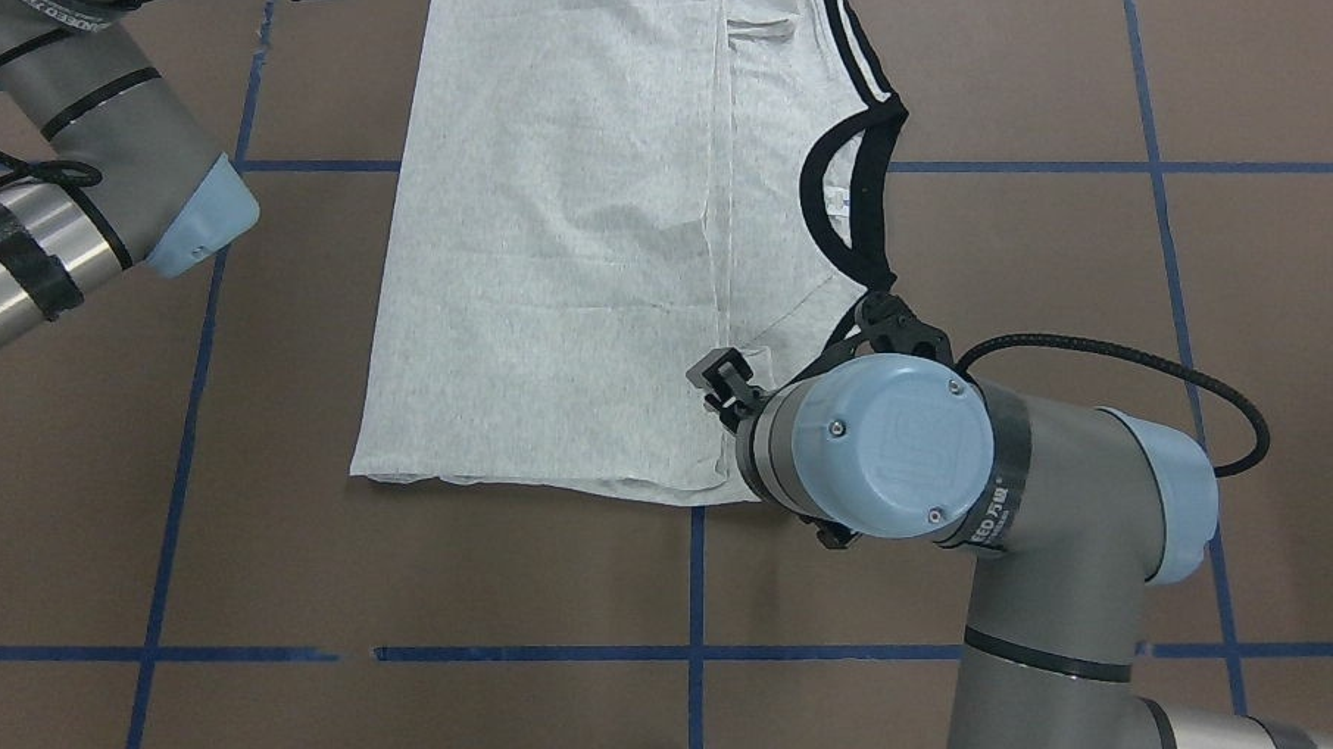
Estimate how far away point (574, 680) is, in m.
0.748
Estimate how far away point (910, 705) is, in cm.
74.8
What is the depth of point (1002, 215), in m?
0.888
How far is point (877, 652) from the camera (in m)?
0.760
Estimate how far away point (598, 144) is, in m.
0.899
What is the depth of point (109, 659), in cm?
75.0
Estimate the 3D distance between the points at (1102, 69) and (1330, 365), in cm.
31.8
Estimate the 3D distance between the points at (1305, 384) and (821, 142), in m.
0.443
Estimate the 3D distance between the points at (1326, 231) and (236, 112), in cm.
95.7
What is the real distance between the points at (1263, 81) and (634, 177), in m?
0.577
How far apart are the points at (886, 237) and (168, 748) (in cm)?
66.2
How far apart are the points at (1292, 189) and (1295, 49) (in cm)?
14.5
